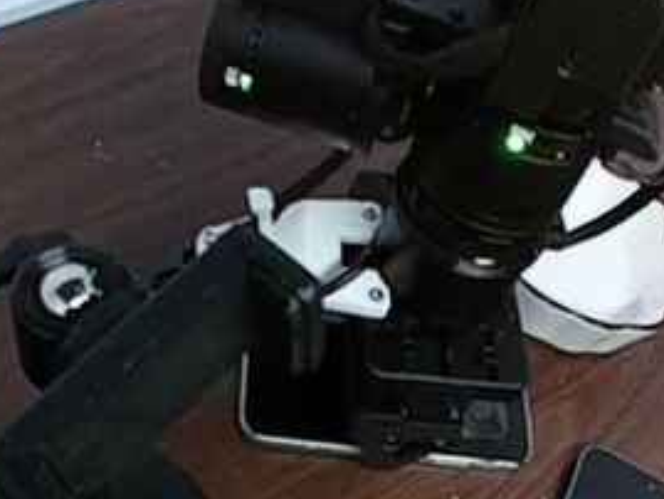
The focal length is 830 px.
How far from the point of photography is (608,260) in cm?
49.2

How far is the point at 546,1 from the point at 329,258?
0.152 m

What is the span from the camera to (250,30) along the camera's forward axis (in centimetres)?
24.5

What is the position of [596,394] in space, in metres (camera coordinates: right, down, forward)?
(0.147, 0.076, 0.440)

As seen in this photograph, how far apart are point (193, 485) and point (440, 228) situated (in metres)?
0.159

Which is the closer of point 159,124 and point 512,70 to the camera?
point 512,70

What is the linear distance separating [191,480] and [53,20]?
354 mm

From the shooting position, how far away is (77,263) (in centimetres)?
18.0

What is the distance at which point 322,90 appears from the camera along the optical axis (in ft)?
0.813

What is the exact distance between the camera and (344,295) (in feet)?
1.014

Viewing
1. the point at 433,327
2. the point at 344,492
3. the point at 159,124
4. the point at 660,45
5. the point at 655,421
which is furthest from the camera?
the point at 159,124

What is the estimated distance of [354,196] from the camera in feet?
1.136

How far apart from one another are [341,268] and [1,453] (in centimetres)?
19.1

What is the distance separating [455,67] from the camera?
22.4 cm

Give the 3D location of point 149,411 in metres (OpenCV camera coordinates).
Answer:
(-0.036, 0.032, 0.159)

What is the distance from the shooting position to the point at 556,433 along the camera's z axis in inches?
16.46

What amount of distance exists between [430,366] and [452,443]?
4.1 centimetres

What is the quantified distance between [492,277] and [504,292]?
0.048ft

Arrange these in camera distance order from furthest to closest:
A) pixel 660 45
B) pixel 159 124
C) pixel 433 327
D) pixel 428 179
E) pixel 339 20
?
pixel 159 124
pixel 433 327
pixel 428 179
pixel 339 20
pixel 660 45

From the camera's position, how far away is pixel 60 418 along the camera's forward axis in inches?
5.72

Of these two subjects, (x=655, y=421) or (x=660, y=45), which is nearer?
(x=660, y=45)

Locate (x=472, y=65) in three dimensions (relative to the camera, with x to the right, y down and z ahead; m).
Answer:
(0.038, -0.050, 0.221)

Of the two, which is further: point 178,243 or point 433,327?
point 178,243
